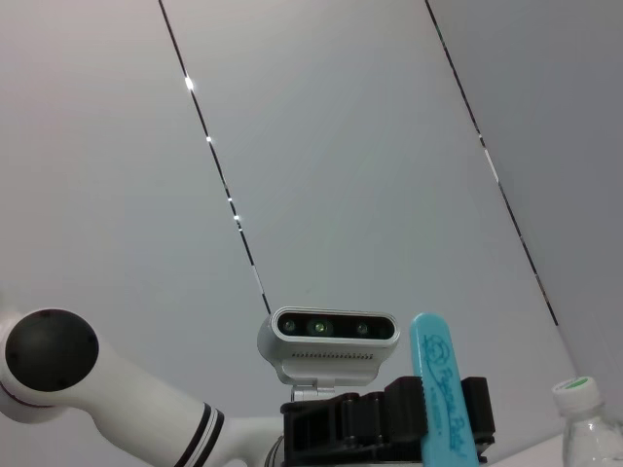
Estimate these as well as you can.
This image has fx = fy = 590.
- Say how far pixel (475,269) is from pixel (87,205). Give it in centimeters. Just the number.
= 57.5
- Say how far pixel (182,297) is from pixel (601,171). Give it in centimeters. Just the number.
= 56.7
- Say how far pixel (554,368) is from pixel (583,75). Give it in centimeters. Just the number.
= 43.5
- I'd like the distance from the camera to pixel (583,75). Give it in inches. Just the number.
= 26.4
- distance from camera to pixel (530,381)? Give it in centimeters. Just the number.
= 87.3
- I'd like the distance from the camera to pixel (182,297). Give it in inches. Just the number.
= 33.1
